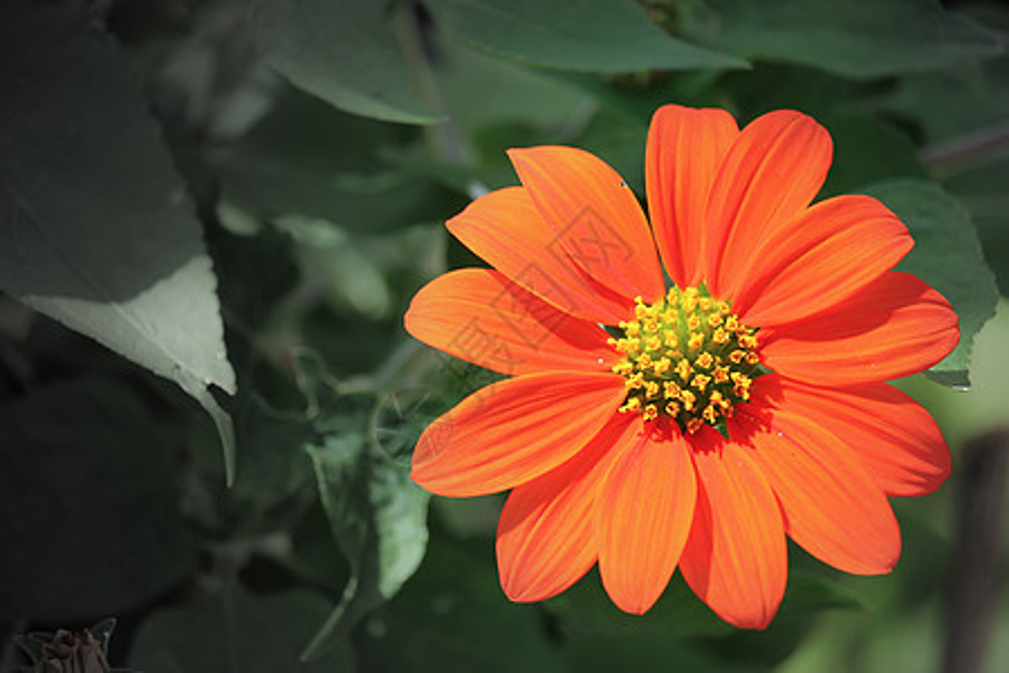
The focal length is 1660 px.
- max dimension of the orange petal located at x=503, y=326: 2.8 centimetres
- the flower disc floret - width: 2.1 centimetres
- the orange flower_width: 7.1 centimetres
